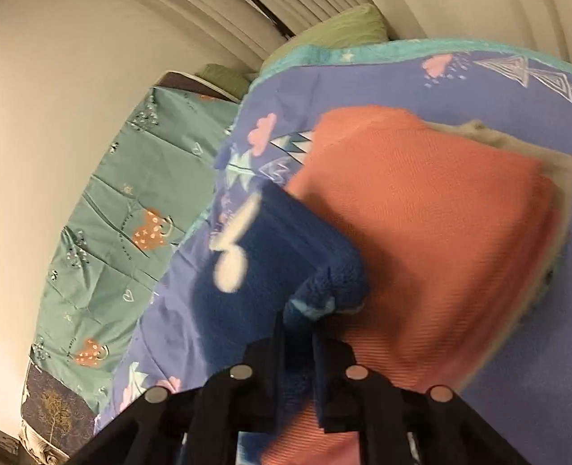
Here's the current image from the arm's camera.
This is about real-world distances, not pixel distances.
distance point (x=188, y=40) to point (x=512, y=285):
1.472 m.
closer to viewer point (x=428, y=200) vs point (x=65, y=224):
Point (x=428, y=200).
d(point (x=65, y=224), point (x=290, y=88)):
0.987 m.
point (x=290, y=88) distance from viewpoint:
0.480 m.
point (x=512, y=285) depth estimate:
0.087 m.
